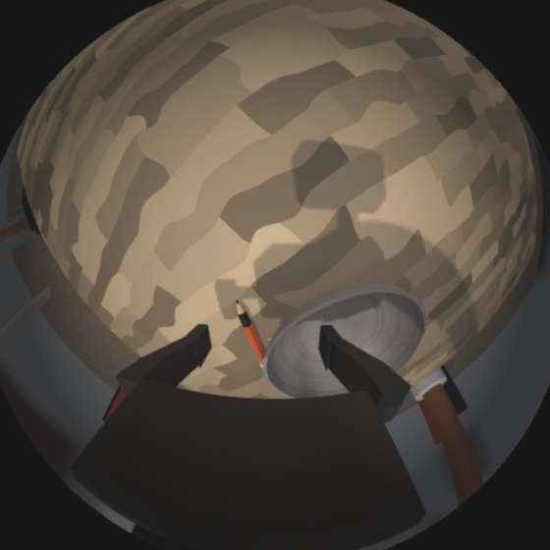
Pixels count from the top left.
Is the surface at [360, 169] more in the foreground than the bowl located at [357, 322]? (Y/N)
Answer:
Y
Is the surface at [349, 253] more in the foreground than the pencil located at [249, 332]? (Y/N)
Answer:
Y
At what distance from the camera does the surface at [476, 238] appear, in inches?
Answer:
approximately 4.7 in
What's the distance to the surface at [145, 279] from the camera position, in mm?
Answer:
approximately 147 mm
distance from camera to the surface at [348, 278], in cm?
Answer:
approximately 14.5 cm
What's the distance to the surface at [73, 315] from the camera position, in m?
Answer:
approximately 1.306 m
